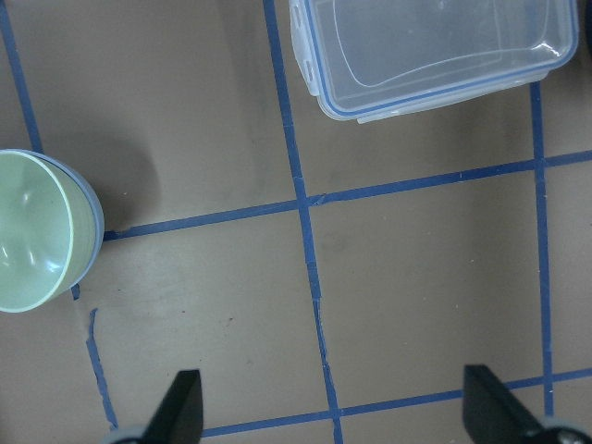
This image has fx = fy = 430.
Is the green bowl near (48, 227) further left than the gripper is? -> Yes
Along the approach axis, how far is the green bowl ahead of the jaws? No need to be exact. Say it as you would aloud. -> Twenty-seven centimetres
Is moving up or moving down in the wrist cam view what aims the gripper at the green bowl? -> Up
